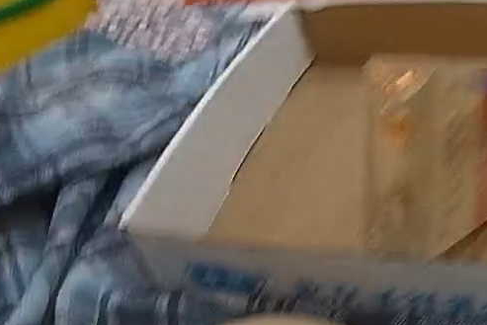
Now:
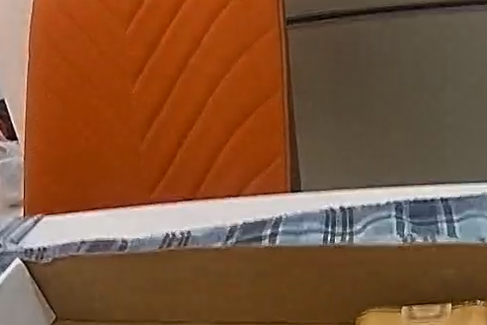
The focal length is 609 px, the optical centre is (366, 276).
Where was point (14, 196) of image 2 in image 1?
hidden
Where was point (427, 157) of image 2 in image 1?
out of view
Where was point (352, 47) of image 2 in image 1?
out of view
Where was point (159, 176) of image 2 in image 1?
out of view
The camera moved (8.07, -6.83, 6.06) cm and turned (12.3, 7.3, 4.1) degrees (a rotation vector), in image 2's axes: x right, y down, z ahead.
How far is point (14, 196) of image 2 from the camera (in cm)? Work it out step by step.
Match in image 1: hidden, so can't triangulate
Depth by eye ~ 214.6 cm
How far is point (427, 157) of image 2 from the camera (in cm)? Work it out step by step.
Match in image 1: out of view, so can't triangulate
Depth by eye ~ 103.8 cm
